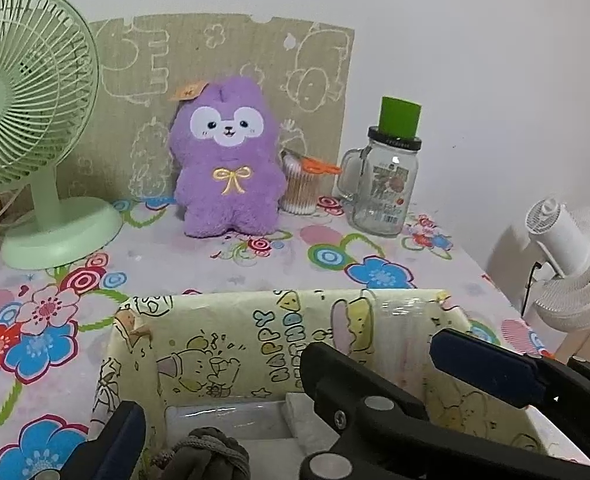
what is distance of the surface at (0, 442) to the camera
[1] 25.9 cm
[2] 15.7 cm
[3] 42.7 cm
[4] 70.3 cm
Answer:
2
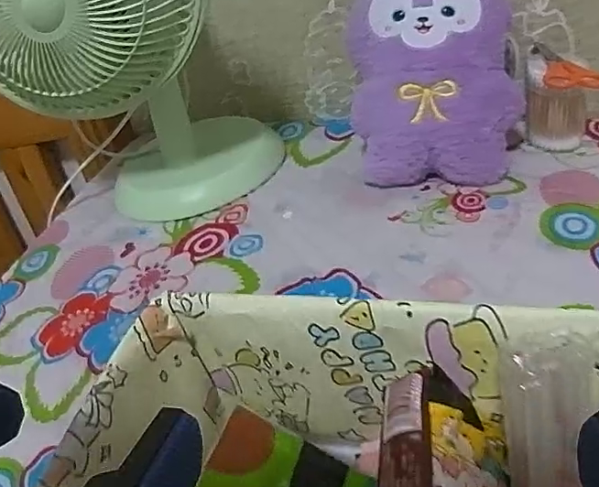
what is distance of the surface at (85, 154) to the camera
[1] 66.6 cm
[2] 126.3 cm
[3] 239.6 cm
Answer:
1
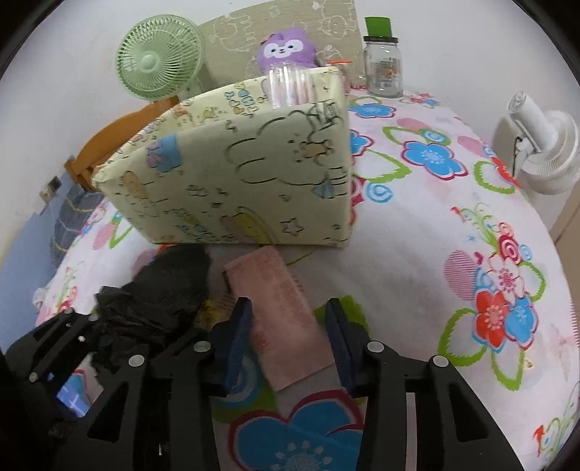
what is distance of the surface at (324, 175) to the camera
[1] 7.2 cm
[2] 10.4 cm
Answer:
2
